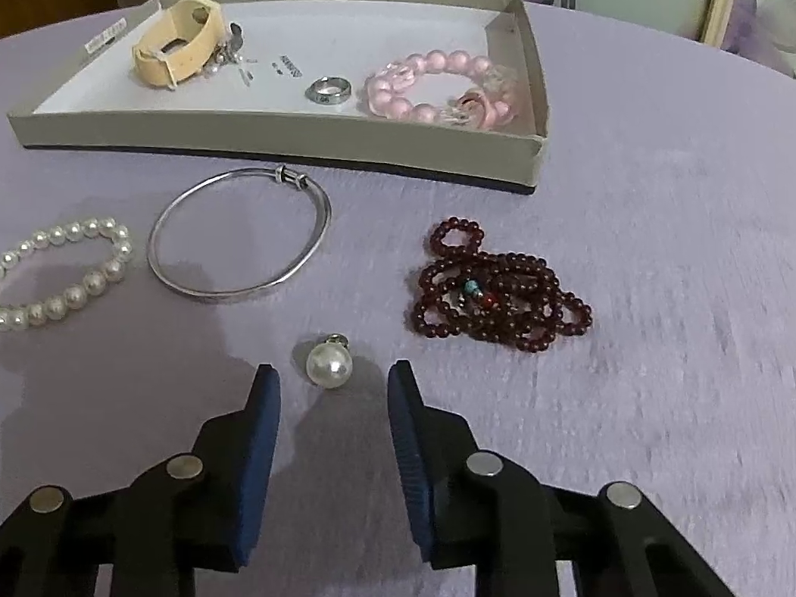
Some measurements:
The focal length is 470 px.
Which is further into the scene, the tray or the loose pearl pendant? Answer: the tray
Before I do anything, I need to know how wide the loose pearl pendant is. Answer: around 1.4 cm
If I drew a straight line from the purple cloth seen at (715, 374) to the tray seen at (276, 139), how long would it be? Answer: around 19.6 cm
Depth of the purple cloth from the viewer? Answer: around 11.8 cm
